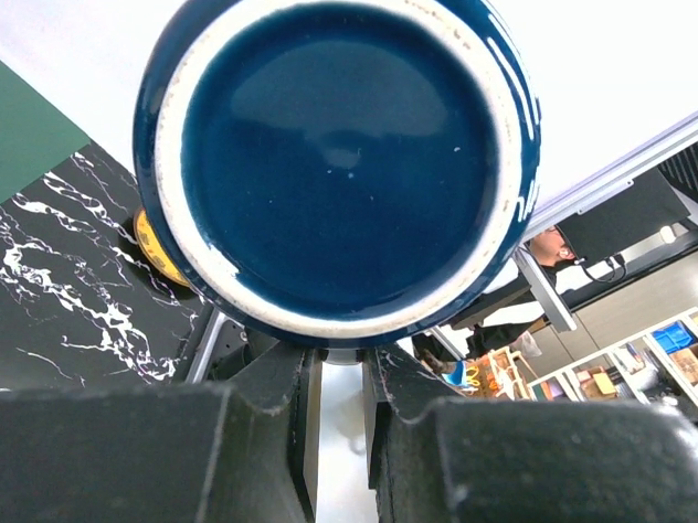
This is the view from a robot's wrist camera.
The 3D distance between point [7, 263] and point [296, 385] comes to 47.7 cm.
Looking through the camera, point [296, 385] is about 8.3 cm away.
The camera sees point [22, 174] at a depth of 49.4 cm.
Of the pair point [148, 243] and point [7, 263], the one farther out is point [148, 243].
Comparing how far point [14, 41] and point [32, 308] are from the camera, the farther is point [14, 41].
Point [623, 236] lies at a distance from point [32, 308] of about 97.2 cm.
The Euclidean distance from point [14, 41] to point [22, 174] measures 24.2 cm.
The z-distance from the camera to point [623, 236] is 85.6 cm.
